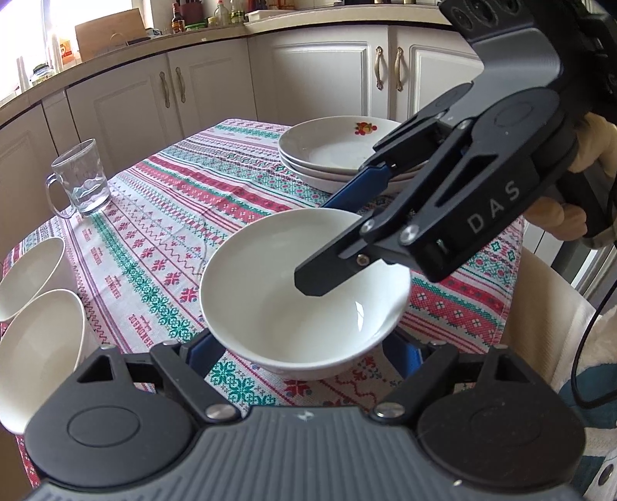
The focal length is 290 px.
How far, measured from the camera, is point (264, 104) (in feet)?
3.662

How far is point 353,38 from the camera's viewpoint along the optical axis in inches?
27.23

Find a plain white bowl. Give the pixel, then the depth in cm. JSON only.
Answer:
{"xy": [292, 304], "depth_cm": 17.0}

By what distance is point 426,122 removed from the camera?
0.462ft

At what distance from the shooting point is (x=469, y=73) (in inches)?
22.04

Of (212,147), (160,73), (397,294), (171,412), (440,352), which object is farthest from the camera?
(160,73)

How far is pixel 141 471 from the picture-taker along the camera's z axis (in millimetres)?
35

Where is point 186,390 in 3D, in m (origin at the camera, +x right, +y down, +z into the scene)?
(-0.032, 0.035, 0.066)

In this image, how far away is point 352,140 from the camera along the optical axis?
36.5 cm

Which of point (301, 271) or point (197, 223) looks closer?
point (301, 271)

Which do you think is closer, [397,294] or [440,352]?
[440,352]

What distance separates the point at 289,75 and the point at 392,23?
47.4 centimetres

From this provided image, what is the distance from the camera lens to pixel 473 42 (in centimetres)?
10.5

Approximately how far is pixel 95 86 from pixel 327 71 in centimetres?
78.2

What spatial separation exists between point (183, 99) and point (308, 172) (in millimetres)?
923

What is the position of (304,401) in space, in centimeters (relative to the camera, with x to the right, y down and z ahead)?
(0.0, 8.1, 14.9)

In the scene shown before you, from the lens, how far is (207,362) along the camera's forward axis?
120mm

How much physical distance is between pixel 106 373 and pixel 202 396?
44 mm
